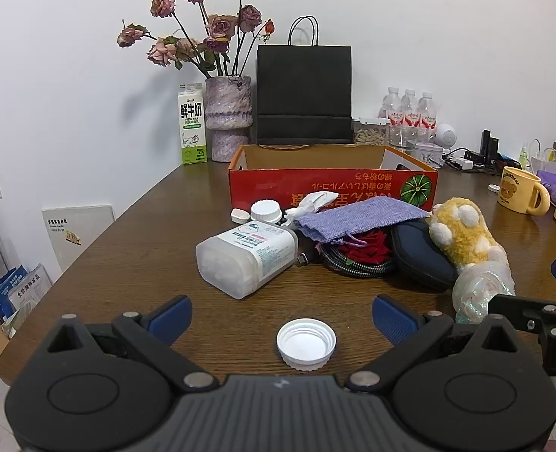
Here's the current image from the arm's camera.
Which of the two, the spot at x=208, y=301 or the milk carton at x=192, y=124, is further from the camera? milk carton at x=192, y=124
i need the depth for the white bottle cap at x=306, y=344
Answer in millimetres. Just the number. 191
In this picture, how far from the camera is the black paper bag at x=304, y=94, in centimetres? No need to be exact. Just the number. 69
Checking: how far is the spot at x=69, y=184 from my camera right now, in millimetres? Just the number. 905
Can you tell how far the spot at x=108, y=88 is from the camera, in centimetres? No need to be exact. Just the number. 76
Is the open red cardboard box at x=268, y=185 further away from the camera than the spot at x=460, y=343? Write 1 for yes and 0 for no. 1
